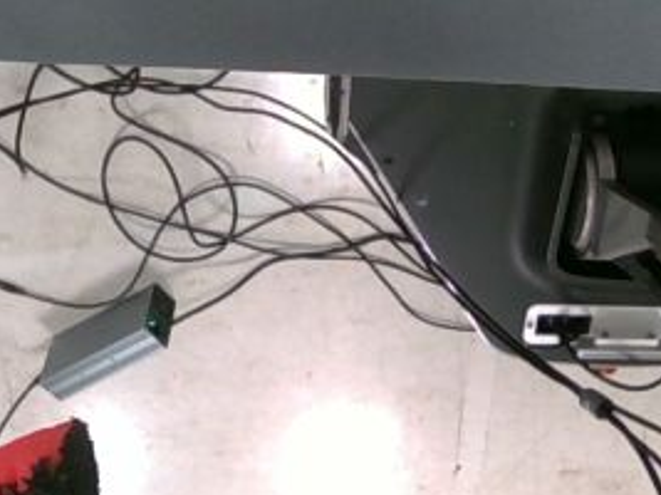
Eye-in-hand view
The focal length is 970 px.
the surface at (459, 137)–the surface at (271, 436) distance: 90 centimetres
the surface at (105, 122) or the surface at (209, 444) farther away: the surface at (209, 444)
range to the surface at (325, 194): 135 centimetres
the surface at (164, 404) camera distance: 162 centimetres
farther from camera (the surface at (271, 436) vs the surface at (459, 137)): the surface at (271, 436)
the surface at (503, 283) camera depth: 101 centimetres
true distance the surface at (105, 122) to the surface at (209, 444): 65 centimetres
